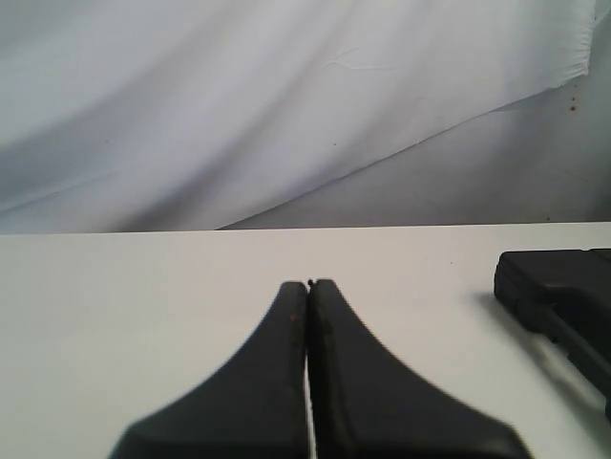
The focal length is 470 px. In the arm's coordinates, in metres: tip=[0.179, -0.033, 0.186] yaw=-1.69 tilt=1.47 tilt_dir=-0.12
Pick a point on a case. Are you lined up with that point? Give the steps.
Case: at (558, 295)
Where the gripper would land if lowered straight down: below the image
Gap right in the image ≈ 0.256 m
Gap up in the image ≈ 0.288 m
Image right, in the arm's axes = (cos(yaw), sin(yaw)) = (cos(-1.69), sin(-1.69)) = (-0.119, -0.993)
Image up, in the arm's axes = (-sin(yaw), cos(yaw)) = (0.993, -0.119)
Move = gap right × image right + gap up × image up = 0.256 × (-0.119, -0.993) + 0.288 × (0.993, -0.119) = (0.256, -0.288) m
New position = tip + move = (0.179, -0.033) + (0.256, -0.288) = (0.435, -0.321) m
Distance to move = √(0.256² + (-0.288)²) = 0.385 m
Lined up (within 0.02 m)? 0.385 ≥ 0.02, so no
